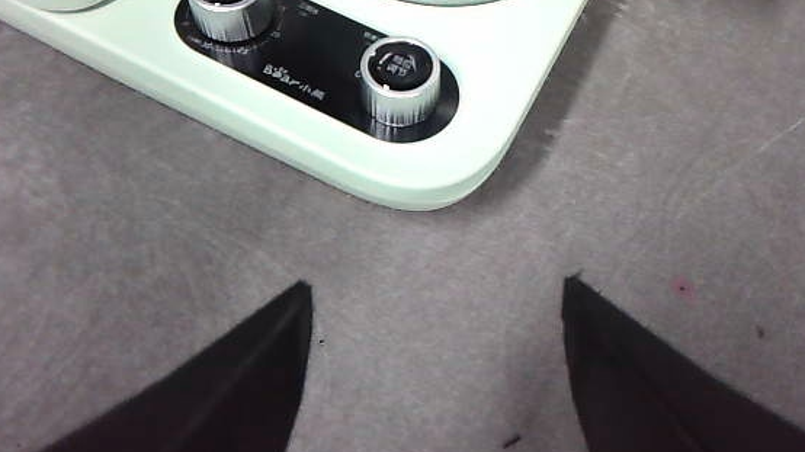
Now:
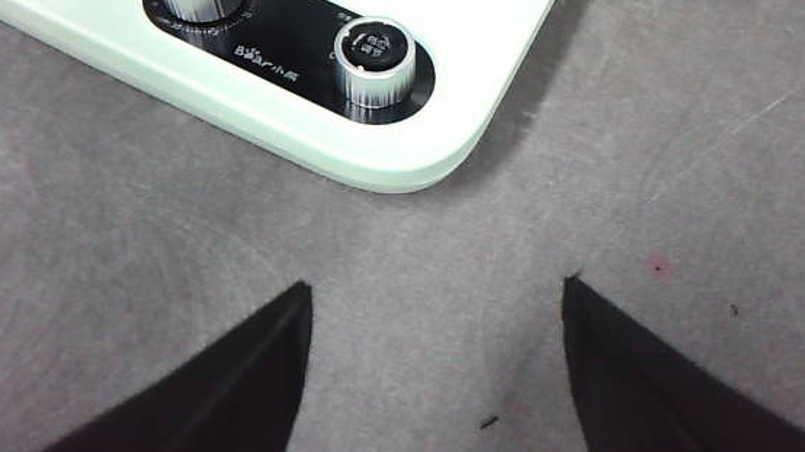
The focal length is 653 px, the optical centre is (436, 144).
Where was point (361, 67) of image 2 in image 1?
[386, 86]
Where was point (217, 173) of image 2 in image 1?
[243, 189]
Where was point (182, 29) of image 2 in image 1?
[212, 48]
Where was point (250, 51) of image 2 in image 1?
[278, 70]
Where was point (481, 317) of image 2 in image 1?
[504, 335]
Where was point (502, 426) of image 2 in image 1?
[524, 446]
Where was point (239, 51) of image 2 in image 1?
[267, 70]
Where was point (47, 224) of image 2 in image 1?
[78, 238]
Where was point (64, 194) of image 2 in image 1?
[95, 208]
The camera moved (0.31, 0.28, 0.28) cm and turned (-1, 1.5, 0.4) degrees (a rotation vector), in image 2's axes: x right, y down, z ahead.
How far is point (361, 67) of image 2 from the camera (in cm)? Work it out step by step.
In image 1: (386, 86)
Lens distortion: small
With the camera's turn undone = (386, 86) rotated by (1, -1.5, -0.4) degrees = (368, 75)
Shift in y = 75 - 67 = 8 px, too small to triangulate
Depth ≈ 26.3 cm
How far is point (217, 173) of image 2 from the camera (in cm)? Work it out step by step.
In image 1: (243, 189)
Lens distortion: small
With the camera's turn undone = (243, 189) rotated by (1, -1.5, -0.4) degrees = (225, 179)
Shift in x = 225 - 217 = 8 px, too small to triangulate
Depth ≈ 30.9 cm
